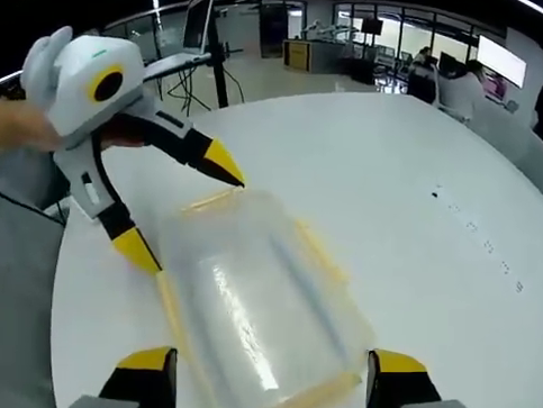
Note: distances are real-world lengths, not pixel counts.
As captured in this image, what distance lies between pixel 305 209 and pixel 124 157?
0.396 metres

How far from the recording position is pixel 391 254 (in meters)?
0.241

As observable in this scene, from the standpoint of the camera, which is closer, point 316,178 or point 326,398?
point 326,398

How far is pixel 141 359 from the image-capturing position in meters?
0.075

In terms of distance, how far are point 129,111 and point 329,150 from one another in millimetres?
331

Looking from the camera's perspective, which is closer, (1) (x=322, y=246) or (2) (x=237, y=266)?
(2) (x=237, y=266)

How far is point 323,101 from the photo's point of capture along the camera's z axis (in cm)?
62.7

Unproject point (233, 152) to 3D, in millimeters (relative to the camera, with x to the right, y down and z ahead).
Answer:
(-66, -91, 404)

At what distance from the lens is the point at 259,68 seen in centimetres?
435.8

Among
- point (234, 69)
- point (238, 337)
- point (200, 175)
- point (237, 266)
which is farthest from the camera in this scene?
point (234, 69)

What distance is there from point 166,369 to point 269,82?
3.824m

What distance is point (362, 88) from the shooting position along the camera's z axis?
336.4 cm

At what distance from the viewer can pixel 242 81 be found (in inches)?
136.90

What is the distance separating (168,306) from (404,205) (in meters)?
0.325

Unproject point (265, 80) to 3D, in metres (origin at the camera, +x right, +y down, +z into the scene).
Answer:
(-0.083, -2.024, 3.487)

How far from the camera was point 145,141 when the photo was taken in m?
0.187

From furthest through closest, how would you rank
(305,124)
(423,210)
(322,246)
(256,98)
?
(256,98) > (305,124) > (423,210) > (322,246)

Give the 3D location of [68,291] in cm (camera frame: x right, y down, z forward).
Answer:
(-25.9, 9.9, 20.2)

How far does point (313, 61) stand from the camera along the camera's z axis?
149.20 inches

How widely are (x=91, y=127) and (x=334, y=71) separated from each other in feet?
16.142

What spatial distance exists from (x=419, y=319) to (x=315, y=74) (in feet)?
15.032

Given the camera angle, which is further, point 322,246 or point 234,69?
point 234,69

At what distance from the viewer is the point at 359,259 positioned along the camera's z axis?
23.8 centimetres
